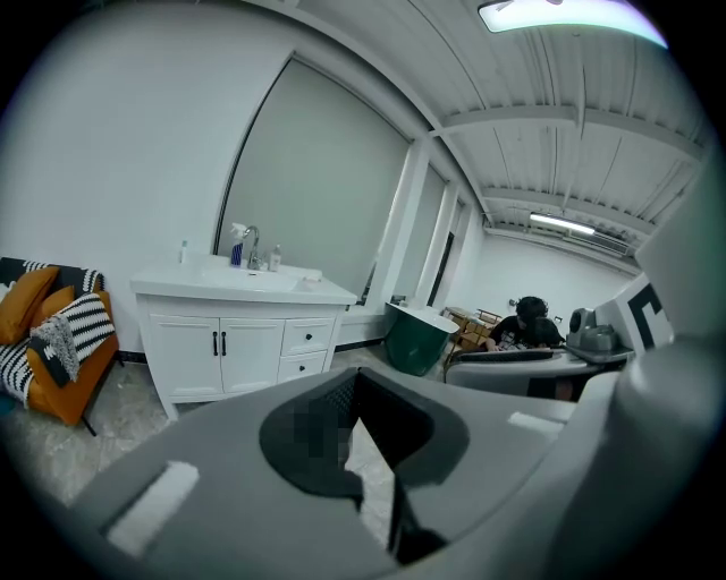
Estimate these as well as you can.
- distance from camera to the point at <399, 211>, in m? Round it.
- Somewhere near 1.79 m.
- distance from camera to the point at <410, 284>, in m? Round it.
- Somewhere near 2.52 m.
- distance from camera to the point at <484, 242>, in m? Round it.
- Somewhere near 3.71 m.
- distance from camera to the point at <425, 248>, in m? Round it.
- Somewhere near 2.51 m.
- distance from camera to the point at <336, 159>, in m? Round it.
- Somewhere near 1.26 m.
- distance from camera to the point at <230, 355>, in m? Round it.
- Somewhere near 0.63 m.
